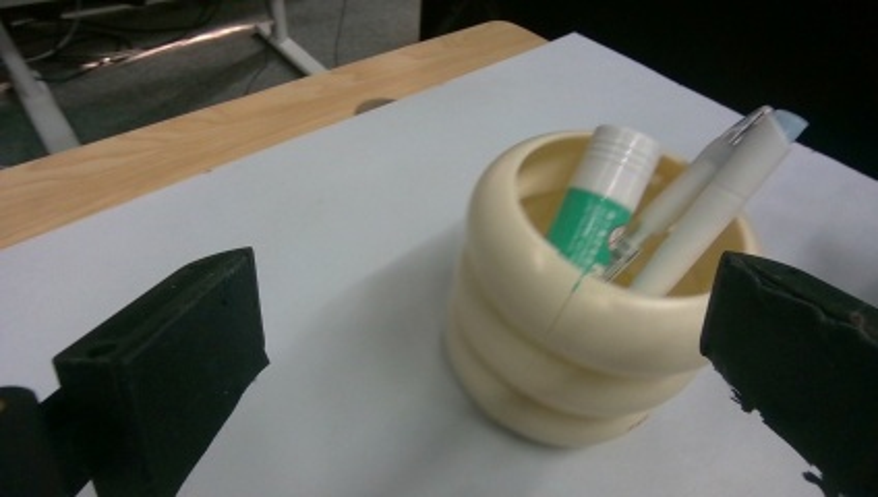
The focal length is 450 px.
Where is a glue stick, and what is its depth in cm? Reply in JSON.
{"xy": [620, 160], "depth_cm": 15.5}
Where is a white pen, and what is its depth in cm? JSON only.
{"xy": [761, 150], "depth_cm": 14.3}
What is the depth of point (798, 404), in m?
0.068
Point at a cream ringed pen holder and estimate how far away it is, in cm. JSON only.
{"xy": [574, 355], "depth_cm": 13.3}
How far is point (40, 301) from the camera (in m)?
0.209
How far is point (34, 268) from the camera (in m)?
0.220
